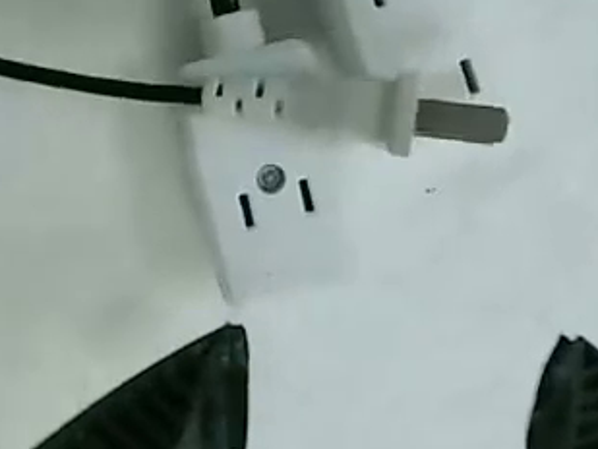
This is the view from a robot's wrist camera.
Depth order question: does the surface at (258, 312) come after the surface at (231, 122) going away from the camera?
yes
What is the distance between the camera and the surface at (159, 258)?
The depth at the surface at (159, 258) is 0.187 m.
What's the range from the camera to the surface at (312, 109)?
Seen from the camera, the surface at (312, 109) lies at a depth of 0.169 m.
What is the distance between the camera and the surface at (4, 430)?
The camera sees the surface at (4, 430) at a depth of 0.188 m.
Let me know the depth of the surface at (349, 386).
The surface at (349, 386) sits 0.201 m from the camera.
